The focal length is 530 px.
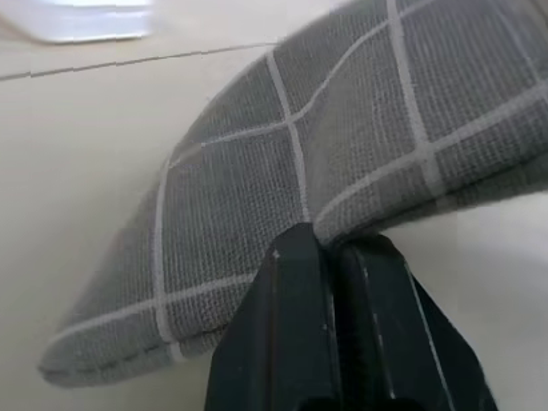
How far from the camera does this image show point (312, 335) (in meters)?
0.06

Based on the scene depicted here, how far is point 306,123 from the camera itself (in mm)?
121

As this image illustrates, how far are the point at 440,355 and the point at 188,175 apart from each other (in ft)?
0.27

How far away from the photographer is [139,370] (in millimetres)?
106

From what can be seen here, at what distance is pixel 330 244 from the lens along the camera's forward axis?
0.274ft

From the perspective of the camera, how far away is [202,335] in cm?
9.8

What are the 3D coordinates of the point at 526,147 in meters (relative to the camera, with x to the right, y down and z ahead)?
(0.034, -0.008, 0.070)

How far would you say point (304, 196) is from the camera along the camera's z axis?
10.9 cm

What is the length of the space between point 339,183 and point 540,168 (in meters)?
0.03

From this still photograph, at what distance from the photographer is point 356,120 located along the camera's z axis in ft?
0.31

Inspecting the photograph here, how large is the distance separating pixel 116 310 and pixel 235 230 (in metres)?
0.03

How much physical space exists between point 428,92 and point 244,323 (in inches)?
1.87

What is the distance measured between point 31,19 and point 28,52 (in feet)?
0.07

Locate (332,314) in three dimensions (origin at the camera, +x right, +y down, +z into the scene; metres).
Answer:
(0.007, 0.014, 0.067)

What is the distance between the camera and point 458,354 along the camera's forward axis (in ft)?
0.21

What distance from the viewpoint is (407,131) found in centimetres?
8.2

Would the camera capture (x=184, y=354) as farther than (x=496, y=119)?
Yes

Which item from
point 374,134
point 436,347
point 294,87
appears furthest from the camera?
point 294,87

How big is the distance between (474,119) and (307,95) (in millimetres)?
57

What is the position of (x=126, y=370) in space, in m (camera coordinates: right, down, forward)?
(-0.030, 0.033, 0.106)

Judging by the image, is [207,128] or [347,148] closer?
[347,148]

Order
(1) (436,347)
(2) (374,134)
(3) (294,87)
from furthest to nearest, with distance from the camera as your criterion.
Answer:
(3) (294,87)
(2) (374,134)
(1) (436,347)
